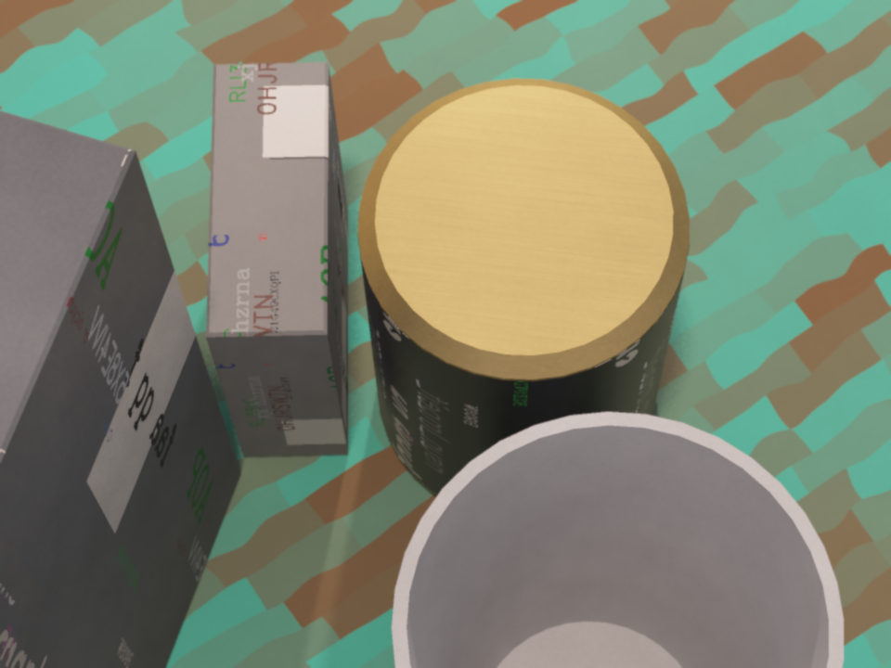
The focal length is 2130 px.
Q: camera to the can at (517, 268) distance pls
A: About 18.4 inches
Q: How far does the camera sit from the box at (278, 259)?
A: About 19.5 inches
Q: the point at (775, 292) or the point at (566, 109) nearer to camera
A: The point at (566, 109)
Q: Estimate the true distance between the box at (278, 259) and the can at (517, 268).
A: About 2.4 inches
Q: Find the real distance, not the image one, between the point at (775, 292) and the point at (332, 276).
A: About 5.4 inches
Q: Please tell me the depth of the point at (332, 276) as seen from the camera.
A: About 20.2 inches
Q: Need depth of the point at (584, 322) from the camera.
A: About 18.2 inches
